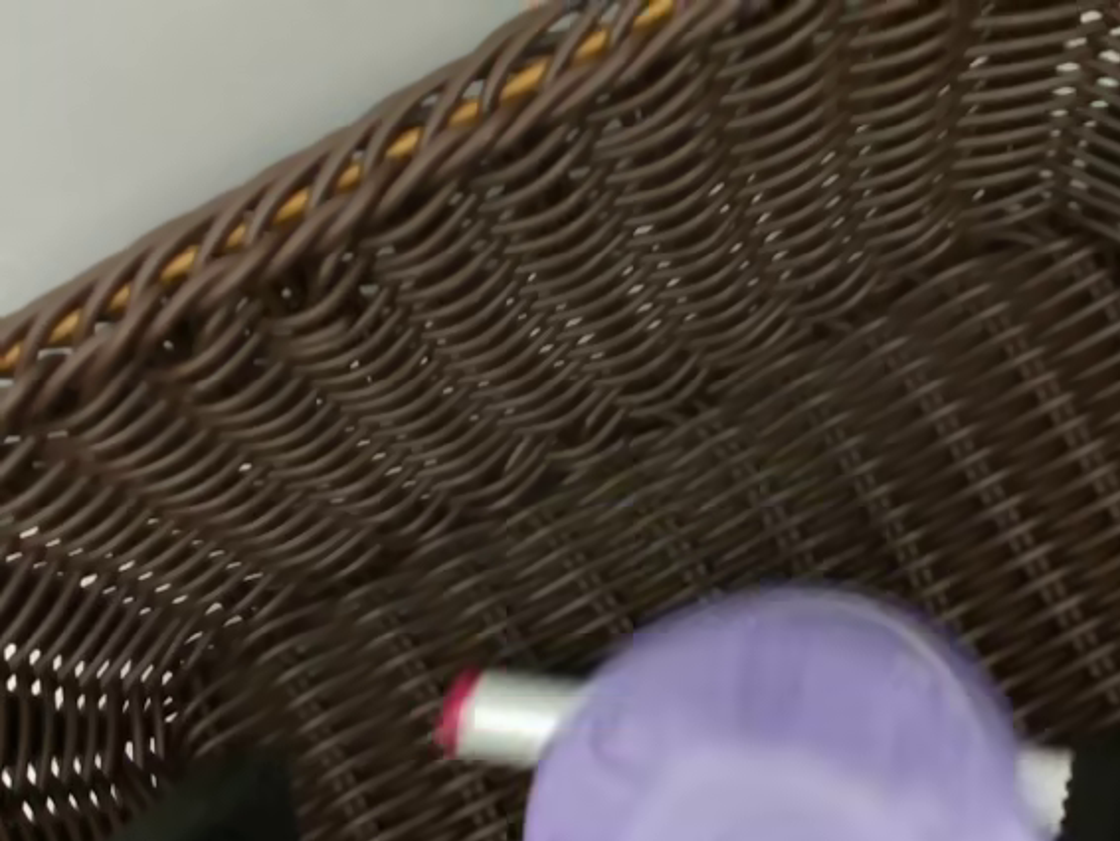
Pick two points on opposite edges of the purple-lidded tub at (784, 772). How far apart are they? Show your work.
Actual size ~ 7.2 cm
Opposite edges: (539, 768), (1014, 768)
Size in pixels = 1014 - 539 = 475 px
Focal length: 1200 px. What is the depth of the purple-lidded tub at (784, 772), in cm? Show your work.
Distance = focal length * actual size / size in pixels = 1200 * 7.2 / 475 = 18.2 cm
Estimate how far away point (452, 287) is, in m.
0.22
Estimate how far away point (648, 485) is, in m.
0.27
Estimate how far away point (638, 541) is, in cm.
26.6
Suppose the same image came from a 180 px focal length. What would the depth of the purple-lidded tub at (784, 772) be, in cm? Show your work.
Distance = focal length * actual size / size in pixels = 180 * 7.2 / 475 = 2.7 cm
